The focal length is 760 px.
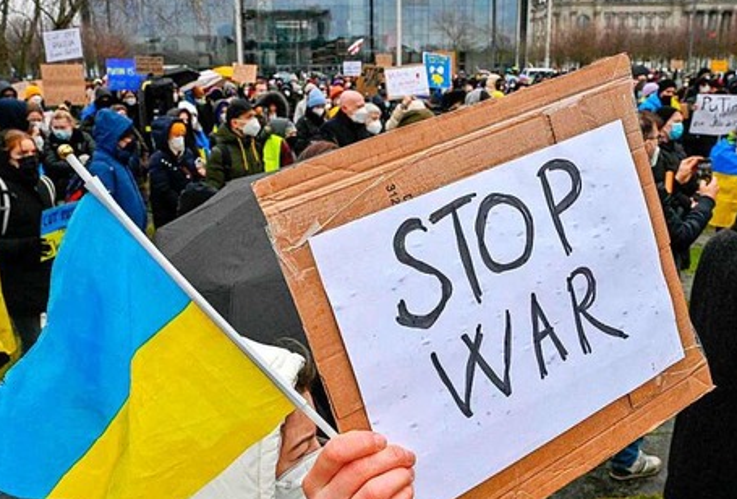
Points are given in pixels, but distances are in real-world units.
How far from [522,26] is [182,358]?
71.0 metres

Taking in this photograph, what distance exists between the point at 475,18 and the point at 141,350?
231ft

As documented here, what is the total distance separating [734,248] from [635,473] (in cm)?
206

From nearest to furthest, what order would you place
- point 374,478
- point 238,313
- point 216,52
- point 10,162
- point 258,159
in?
point 374,478 → point 238,313 → point 10,162 → point 258,159 → point 216,52

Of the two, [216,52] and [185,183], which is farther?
[216,52]

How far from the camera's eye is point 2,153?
5149mm

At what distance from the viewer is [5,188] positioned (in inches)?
196

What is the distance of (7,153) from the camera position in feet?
16.8

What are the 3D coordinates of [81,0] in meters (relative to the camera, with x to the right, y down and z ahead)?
(-5.82, -5.04, 15.69)

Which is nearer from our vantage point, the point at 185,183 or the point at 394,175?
the point at 394,175

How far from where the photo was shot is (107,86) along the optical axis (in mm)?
19988

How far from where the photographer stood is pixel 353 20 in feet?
219

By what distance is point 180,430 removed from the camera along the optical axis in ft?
4.22

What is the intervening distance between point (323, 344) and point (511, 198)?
0.42 meters

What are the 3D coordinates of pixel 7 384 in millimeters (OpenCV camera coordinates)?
(-689, 258, 1463)

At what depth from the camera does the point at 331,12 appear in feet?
218

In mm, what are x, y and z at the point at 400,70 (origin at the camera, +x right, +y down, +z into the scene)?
(549, -3021, 12965)

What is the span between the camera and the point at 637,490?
429 centimetres

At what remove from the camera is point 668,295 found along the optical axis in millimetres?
1468

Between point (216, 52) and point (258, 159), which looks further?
point (216, 52)

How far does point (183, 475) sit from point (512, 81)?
93.6 ft

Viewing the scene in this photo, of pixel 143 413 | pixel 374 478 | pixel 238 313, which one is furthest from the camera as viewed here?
pixel 238 313

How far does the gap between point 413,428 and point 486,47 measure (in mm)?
69689
